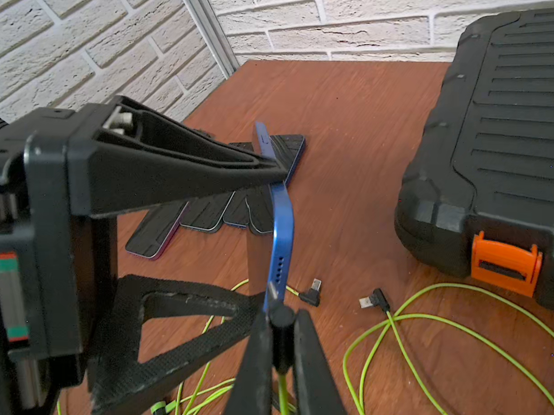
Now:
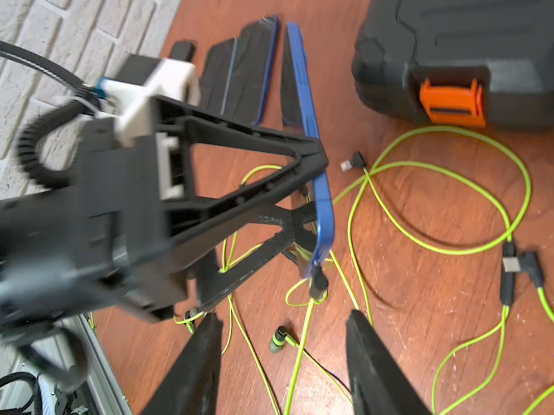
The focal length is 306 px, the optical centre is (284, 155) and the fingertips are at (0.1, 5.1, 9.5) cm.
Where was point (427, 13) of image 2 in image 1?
[484, 171]
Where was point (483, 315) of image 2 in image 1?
out of view
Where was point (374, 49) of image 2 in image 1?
[428, 187]
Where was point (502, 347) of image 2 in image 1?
out of view
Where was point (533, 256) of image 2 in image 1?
out of view
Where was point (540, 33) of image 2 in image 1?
out of view
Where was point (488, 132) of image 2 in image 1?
[528, 306]
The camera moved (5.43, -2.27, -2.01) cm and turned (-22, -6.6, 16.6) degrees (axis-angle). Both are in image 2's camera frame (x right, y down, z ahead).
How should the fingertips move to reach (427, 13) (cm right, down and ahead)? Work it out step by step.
Same point in image 1: (484, 171)
Lens distortion: small
Without the rotation = (484, 171) rotated by (22, 6.6, -16.6) degrees = (539, -31)
Parallax in x = 539 - 427 = 112 px
Pixels from centre = 539 - 284 = 255 px
Depth = (focal length * move right - pixels from centre * move ahead) / parallax = (306 * 5.43 - 255 * (-2.01)) / 112 = (1661.58 - (-512.55)) / 112 = 2174.13 / 112 = 19.4 cm
Right of the camera ~ 9.1 cm
Down from the camera ~ -8.4 cm
Offset = (right, down, depth) - fingertips = (9.1, -8.4, 19.4) - (0.1, 5.1, 9.5) = (9.0, -13.5, 9.9) cm
If I closed now, would that point be between the fingertips? no
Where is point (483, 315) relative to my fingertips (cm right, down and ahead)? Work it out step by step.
Same point in image 1: out of view, so can't triangulate
Depth by eye ~ 19.8 cm
Right of the camera ~ 12.9 cm
Down from the camera ~ 9.7 cm
Offset = (right, down, depth) - fingertips = (12.9, 9.7, 19.8) - (0.1, 5.1, 9.5) = (12.8, 4.6, 10.3) cm
If I closed now, would that point be between the fingertips? no
